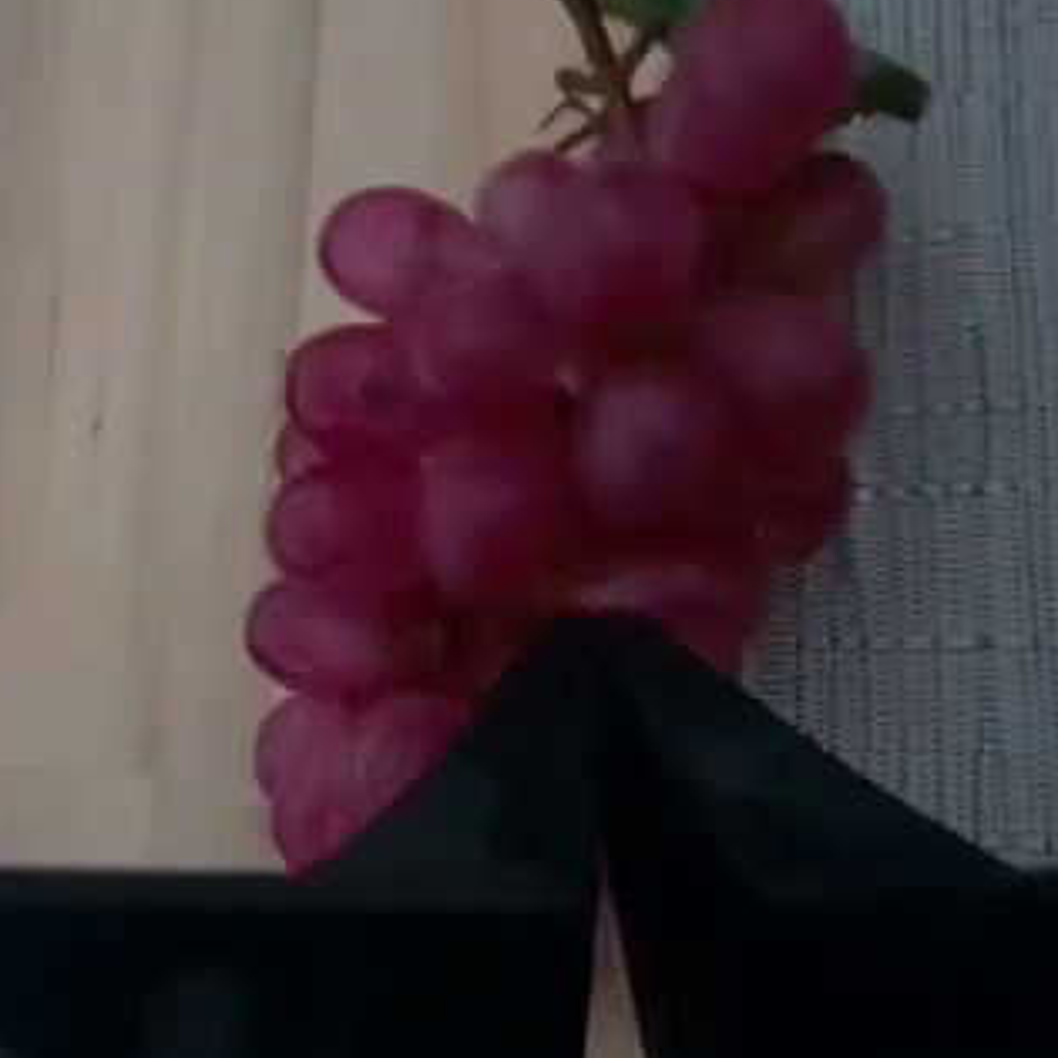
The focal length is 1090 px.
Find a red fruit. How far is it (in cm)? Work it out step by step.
Position in the image: (347, 649)
Edge pixels: (336, 701), (352, 595)
Size in the image = √((352 − 336)² + (701 − 595)²) = 107 px
True size ≈ 1.2 cm
Depth = focal length × true size / size in the image = 1090 × 1.2 / 107 = 12.2 cm
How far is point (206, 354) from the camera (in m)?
0.189
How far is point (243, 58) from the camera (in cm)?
19.9
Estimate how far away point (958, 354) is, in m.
0.143
